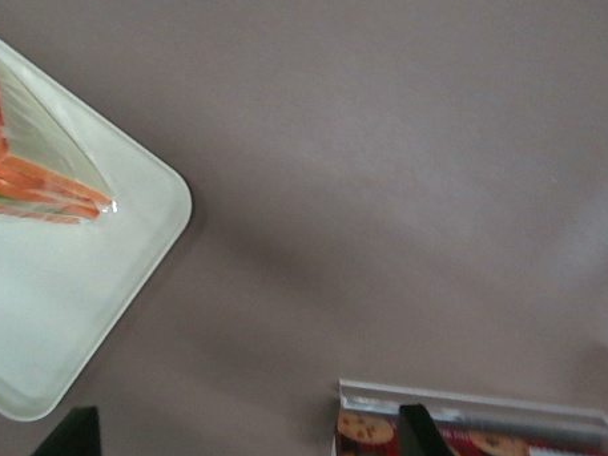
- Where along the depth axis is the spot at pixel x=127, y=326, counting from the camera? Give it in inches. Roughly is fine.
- Close to 17 in.
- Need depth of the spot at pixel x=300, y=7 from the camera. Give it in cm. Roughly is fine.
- 40 cm, roughly.
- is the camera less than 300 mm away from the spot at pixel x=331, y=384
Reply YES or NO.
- NO
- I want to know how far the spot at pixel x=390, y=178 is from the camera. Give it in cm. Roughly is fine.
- 42 cm, roughly.
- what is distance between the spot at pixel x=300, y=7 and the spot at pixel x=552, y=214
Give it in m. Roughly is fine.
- I get 0.26 m.
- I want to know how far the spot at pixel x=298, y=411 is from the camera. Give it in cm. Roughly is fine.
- It's roughly 45 cm from the lens.
